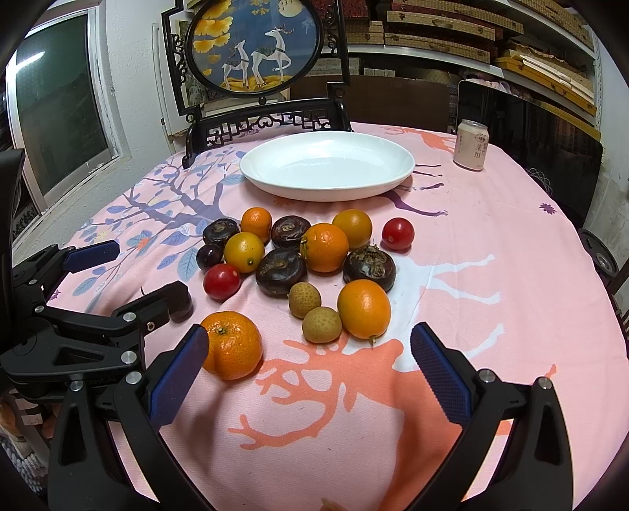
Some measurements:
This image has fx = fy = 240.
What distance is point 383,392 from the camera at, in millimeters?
around 125 millimeters

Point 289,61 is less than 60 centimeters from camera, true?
yes

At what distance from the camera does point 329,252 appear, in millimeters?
around 186 millimeters

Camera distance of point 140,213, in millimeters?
around 333 millimeters

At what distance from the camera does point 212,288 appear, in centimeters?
around 17.9 centimeters

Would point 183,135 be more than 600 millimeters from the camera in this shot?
yes

